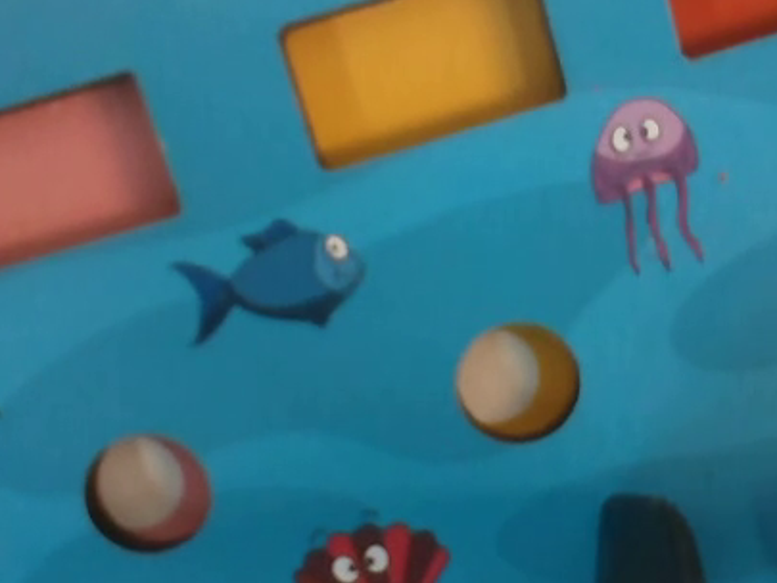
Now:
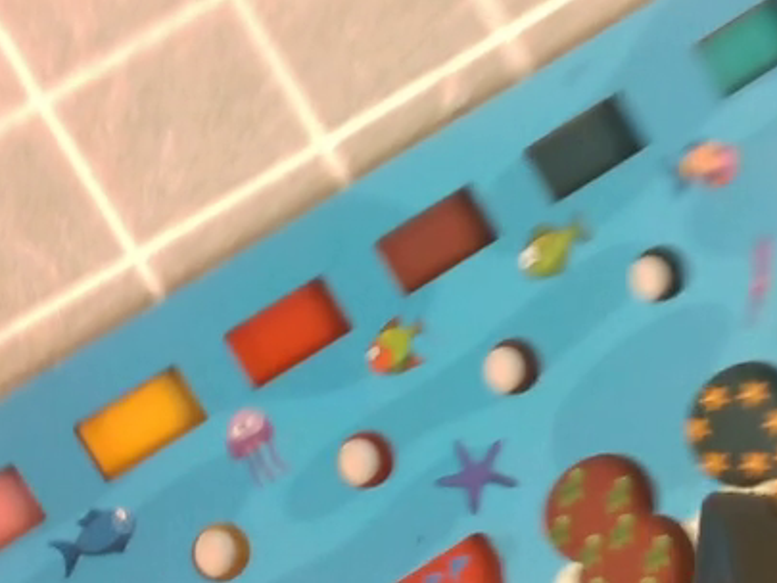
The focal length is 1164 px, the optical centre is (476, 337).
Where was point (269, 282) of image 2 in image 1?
out of view
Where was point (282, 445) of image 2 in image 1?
[706, 199]
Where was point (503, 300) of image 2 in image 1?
out of view
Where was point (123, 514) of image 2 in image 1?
[341, 249]
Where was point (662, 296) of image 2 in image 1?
out of view
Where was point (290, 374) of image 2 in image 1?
[772, 47]
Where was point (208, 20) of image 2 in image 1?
out of view
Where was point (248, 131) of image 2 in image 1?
out of view
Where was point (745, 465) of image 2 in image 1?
out of view
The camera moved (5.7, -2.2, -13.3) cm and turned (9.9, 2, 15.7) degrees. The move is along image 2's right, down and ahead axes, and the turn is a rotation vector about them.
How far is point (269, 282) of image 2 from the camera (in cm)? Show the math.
Match in image 1: out of view, so can't triangulate
Depth ≈ 24.6 cm
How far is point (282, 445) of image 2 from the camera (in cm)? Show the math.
Match in image 1: (706, 199)
Lens distortion: small
With the camera's turn undone = (706, 199) rotated by (-9.9, -2, -15.7) degrees = (645, 348)
Disparity in x = 645 - 282 = 363 px
Pixels from centre = 645 - 476 = 169 px
Depth = (focal length * move right - pixels from centre * move ahead) / disparity = (1164 * 5.7 - 169 * (-13.3)) / 363 = (6634.8 - (-2247.7)) / 363 = 8882.5 / 363 = 24.5 cm
